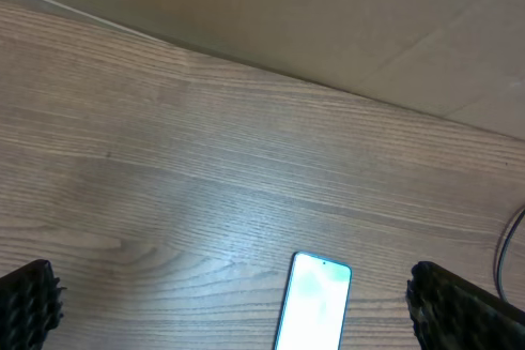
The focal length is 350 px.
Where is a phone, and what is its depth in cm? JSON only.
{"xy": [315, 302], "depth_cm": 40.8}
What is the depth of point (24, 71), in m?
0.414
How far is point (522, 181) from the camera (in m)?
0.509
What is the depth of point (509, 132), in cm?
51.0
